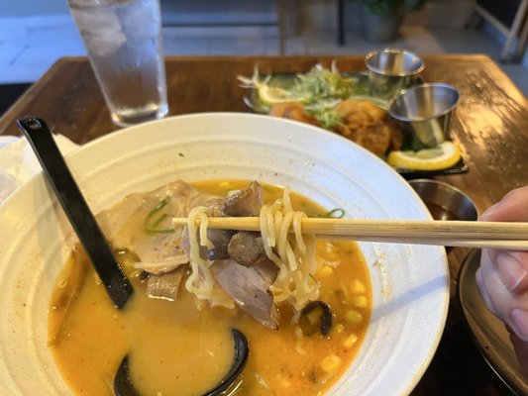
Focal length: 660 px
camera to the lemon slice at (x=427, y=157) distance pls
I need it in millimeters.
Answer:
The distance between the lens and the lemon slice at (x=427, y=157) is 500 mm.
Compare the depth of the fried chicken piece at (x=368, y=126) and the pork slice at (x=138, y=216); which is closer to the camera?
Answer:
The fried chicken piece at (x=368, y=126) and the pork slice at (x=138, y=216) differ in depth, and the closer of them is the pork slice.
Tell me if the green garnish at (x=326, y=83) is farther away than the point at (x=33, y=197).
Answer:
Yes.
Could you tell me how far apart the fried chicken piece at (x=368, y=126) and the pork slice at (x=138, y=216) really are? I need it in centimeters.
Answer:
Measured point to point, the fried chicken piece at (x=368, y=126) and the pork slice at (x=138, y=216) are 19.7 cm apart.
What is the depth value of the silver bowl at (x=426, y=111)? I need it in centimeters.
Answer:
From where the picture was taken, the silver bowl at (x=426, y=111) is about 55.7 cm away.
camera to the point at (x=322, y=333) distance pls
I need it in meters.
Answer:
Looking through the camera, the point at (x=322, y=333) is about 0.380 m away.
